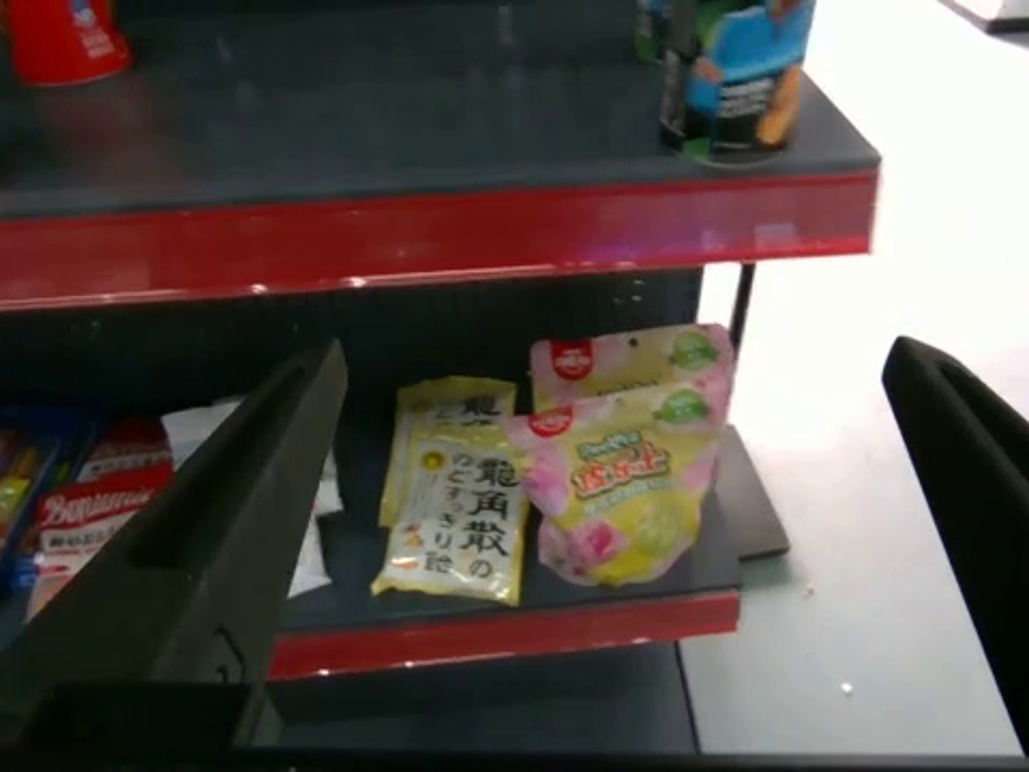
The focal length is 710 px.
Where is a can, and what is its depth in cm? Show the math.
Position in the image: (734, 46)
Edges: (665, 74), (800, 85)
Size in the image = √((800 - 665)² + (85 - 74)²) = 135 px
True size ≈ 6.2 cm
Distance from the camera = focal length × true size / size in the image = 710 × 6.2 / 135 = 32.6 cm
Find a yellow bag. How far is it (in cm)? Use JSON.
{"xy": [457, 399], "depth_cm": 79.3}
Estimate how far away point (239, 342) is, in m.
0.774
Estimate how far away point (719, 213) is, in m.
0.348
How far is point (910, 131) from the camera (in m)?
2.205
